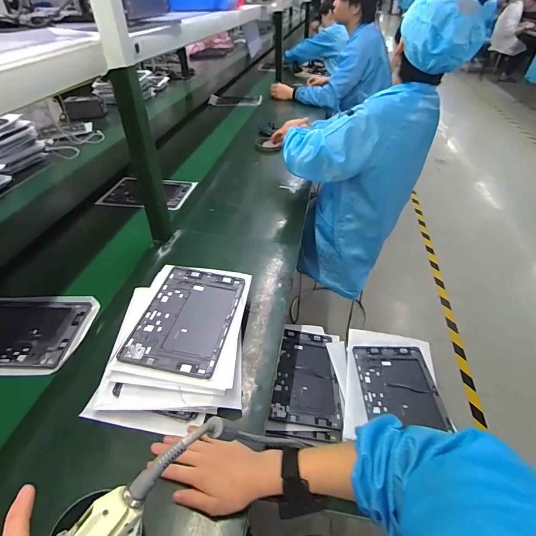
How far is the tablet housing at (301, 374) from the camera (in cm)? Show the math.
Edge pixels: (306, 331), (307, 427)
Actual span ≈ 22.8 cm
Span in the image = √((307 − 306)² + (427 − 331)²) = 96 px
Focal length ≈ 350 px
Distance from the camera = focal length × actual span / span in the image = 350 × 22.8 / 96 = 83.1 cm
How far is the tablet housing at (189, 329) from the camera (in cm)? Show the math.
Edge pixels: (198, 269), (160, 370)
Actual span ≈ 21.1 cm
Span in the image = √((198 − 160)² + (370 − 269)²) = 108 px
Distance from the camera = focal length × actual span / span in the image = 350 × 21.1 / 108 = 68.4 cm
